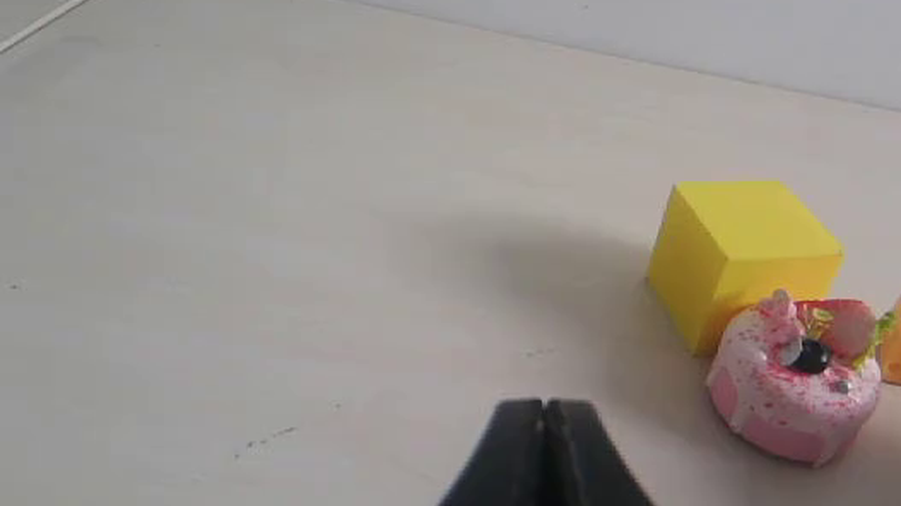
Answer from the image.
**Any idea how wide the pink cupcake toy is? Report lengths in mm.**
66

